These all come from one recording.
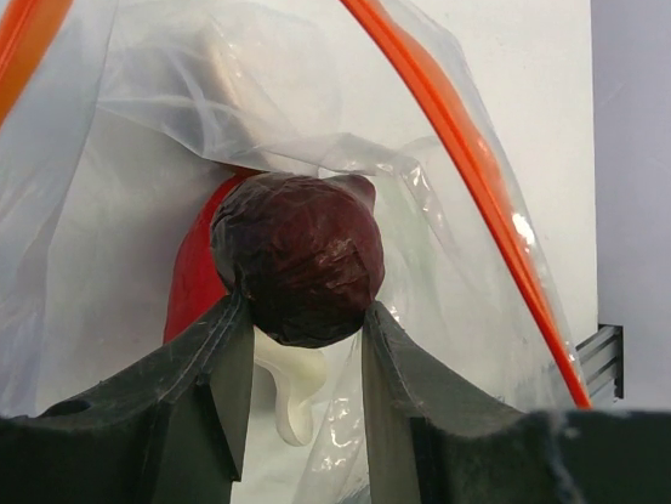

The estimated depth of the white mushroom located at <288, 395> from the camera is 29.0 cm.
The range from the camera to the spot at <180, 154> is 25.6 cm.
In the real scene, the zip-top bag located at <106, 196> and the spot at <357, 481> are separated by 24.5 cm, point to point.
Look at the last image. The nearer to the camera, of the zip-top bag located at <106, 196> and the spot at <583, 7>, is the zip-top bag located at <106, 196>.
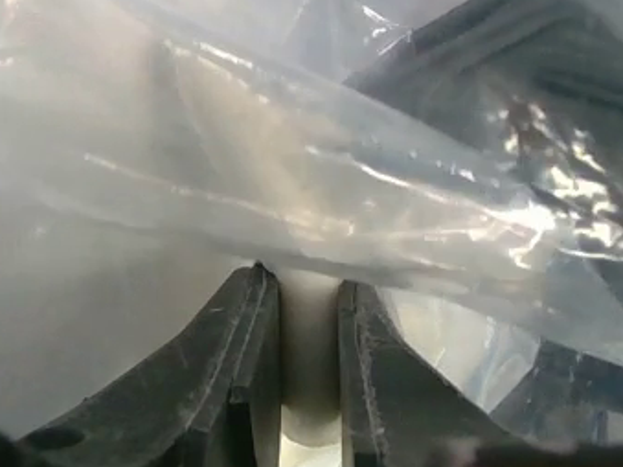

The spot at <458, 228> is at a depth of 15.3 cm.
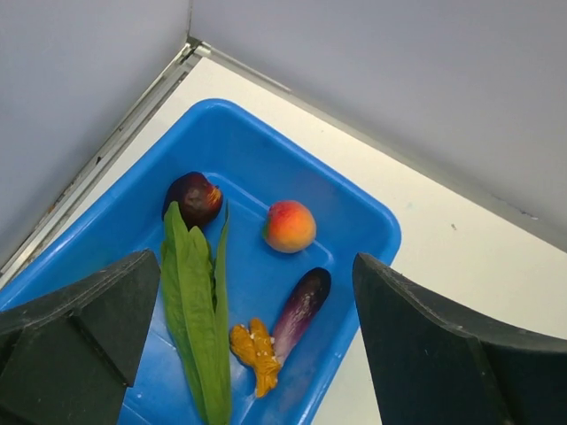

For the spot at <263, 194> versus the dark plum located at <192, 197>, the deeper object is the spot at <263, 194>.
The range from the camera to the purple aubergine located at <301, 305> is 49.0 cm.
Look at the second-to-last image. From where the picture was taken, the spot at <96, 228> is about 13.2 cm away.
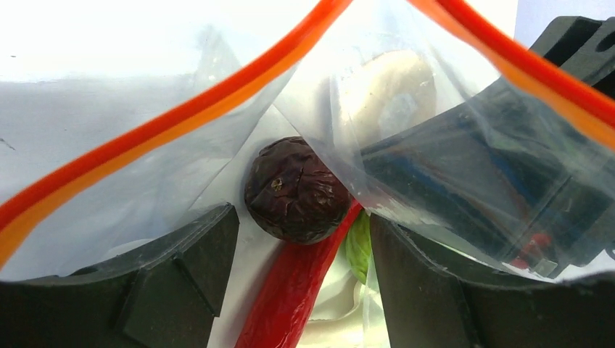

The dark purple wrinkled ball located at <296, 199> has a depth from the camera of 14.3 cm.
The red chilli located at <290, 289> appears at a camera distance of 16.9 cm.
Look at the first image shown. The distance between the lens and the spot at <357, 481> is 35.2 cm.
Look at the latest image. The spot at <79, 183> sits 10.9 cm from the camera.
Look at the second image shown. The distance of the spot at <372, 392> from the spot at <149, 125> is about 6.8 cm.
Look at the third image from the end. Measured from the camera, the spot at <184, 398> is 8.7 cm away.
